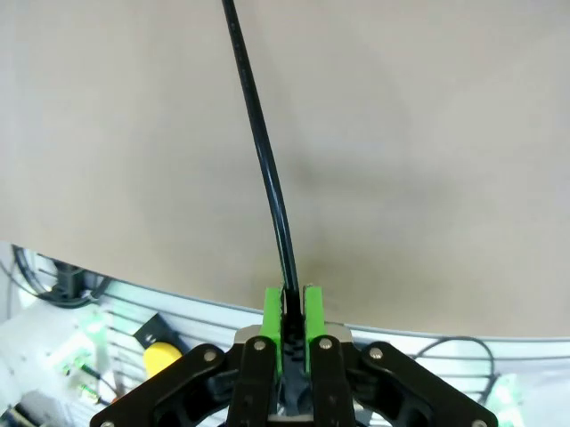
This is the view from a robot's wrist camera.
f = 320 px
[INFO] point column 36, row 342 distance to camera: 35 cm
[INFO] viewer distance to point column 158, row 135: 22 cm
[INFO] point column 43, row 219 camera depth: 25 cm
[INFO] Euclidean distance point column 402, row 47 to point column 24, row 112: 35 cm
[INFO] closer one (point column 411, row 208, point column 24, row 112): point column 411, row 208
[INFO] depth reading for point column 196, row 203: 22 cm
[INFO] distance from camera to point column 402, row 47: 18 cm
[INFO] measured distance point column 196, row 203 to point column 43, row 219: 18 cm
